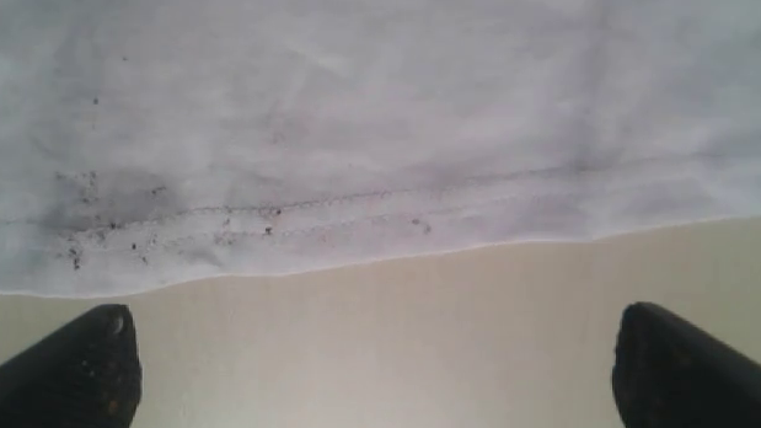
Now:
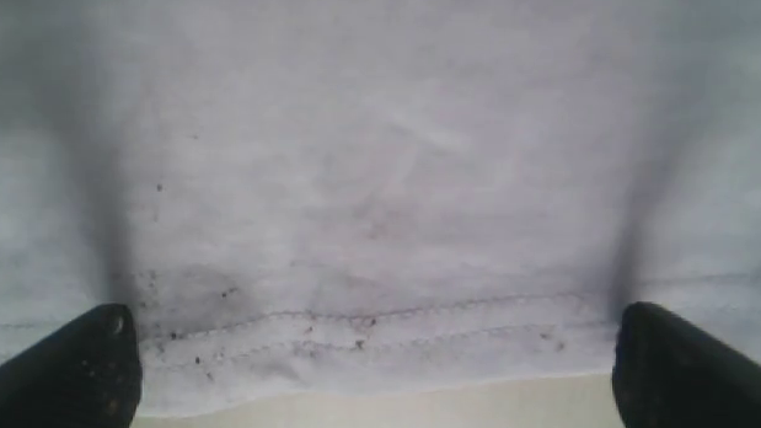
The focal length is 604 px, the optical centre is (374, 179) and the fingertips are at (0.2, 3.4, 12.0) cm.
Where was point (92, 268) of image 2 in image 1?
[41, 171]
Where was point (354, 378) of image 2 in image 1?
[265, 259]
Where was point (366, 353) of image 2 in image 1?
[274, 237]
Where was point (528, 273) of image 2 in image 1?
[400, 171]
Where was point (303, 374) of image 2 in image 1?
[223, 259]
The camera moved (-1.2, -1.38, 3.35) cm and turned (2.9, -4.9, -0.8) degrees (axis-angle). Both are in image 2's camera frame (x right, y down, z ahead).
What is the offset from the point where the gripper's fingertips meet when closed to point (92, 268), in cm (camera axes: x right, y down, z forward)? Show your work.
In image 1: (41, 171)
Lens distortion: small
Without the rotation = (41, 171) rotated by (-2.9, 4.9, 0.8) degrees = (105, 197)
Disparity in y = 197 − 268 = -71 px
Pixels from centre = 197 − 179 = 18 px
Depth = (focal length × move down − pixels from centre × move ahead) / disparity = (604 × (-1.38) − 18 × 3.35) / (-71) = (-833.52 − 60.3) / (-71) = -893.82 / (-71) = 12.6 cm
Right of the camera = (x − centre x) × depth / focal length = (92 − 374) × 12.6 / 604 = -5.9 cm
Down from the camera = (y − centre y) × depth / focal length = (268 − 179) × 12.6 / 604 = 1.9 cm
Offset = (right, down, depth) − fingertips = (-5.9, 1.9, 12.6) − (0.2, 3.4, 12.0) = (-6.1, -1.5, 0.6) cm
If I closed now, would that point be between the fingertips? no
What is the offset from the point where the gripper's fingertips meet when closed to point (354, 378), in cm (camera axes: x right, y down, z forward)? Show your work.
In image 1: (265, 259)
Lens distortion: small
Without the rotation = (265, 259) rotated by (-2.9, 4.9, 0.8) degrees = (316, 288)
Disparity in y = 288 − 378 = -90 px
Pixels from centre = 288 − 179 = 109 px
Depth = (focal length × move down − pixels from centre × move ahead) / disparity = (604 × (-1.38) − 109 × 3.35) / (-90) = (-833.52 − 365.15) / (-90) = -1198.67 / (-90) = 13.3 cm
Right of the camera = (x − centre x) × depth / focal length = (354 − 374) × 13.3 / 604 = -0.4 cm
Down from the camera = (y − centre y) × depth / focal length = (378 − 179) × 13.3 / 604 = 4.4 cm
Offset = (right, down, depth) − fingertips = (-0.4, 4.4, 13.3) − (0.2, 3.4, 12.0) = (-0.6, 1.0, 1.3) cm
If I closed now, would that point be between the fingertips? maybe
